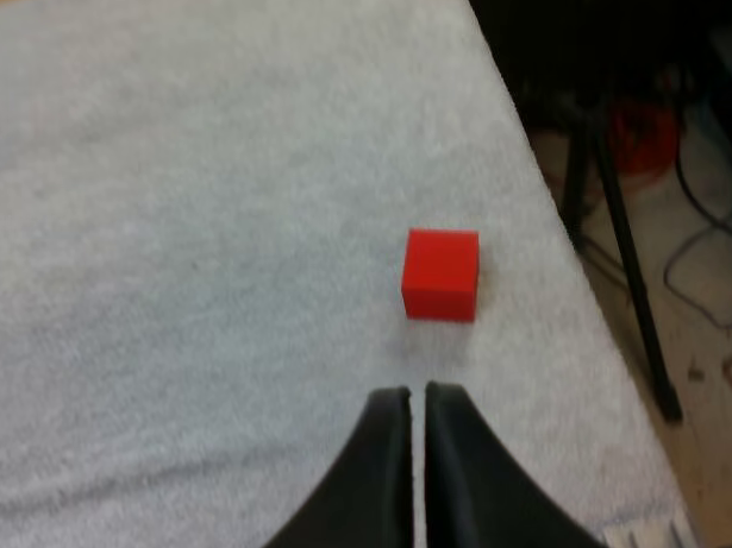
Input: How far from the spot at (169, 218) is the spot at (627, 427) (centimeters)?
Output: 31 centimeters or so.
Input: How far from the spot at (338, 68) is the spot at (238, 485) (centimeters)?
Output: 31 centimeters or so.
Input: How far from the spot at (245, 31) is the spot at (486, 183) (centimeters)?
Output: 24 centimeters or so.
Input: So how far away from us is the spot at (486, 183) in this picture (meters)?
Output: I'd say 0.47 meters.
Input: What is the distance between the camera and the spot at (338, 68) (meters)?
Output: Approximately 0.54 meters.
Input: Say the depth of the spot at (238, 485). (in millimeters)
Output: The depth is 385 millimeters.
